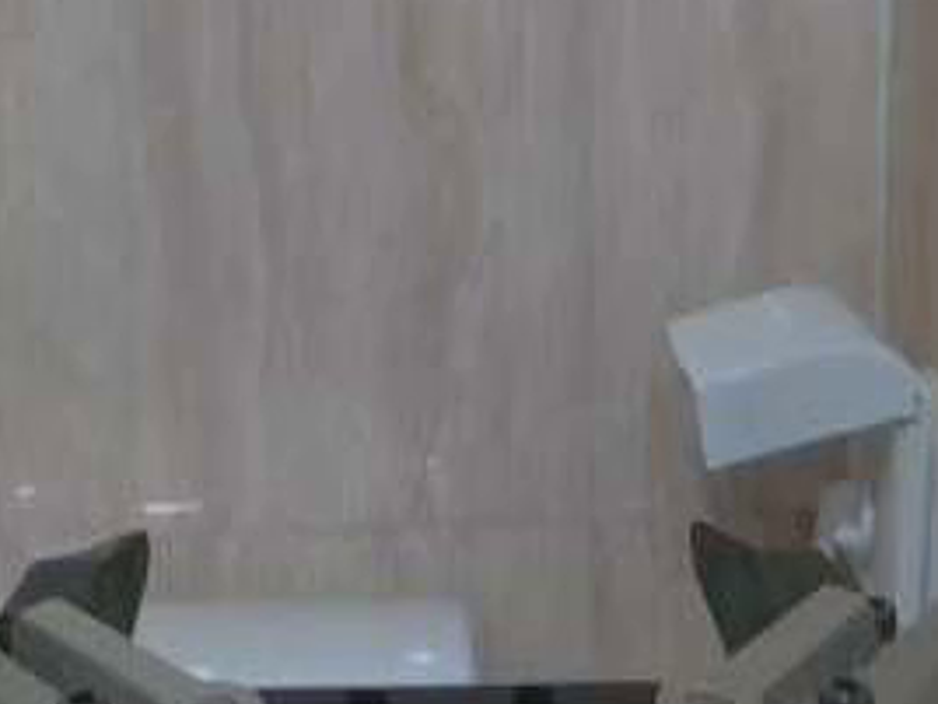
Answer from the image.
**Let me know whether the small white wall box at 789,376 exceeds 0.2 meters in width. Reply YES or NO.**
NO.

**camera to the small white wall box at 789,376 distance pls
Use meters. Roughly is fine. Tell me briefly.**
I'd estimate 0.58 meters.

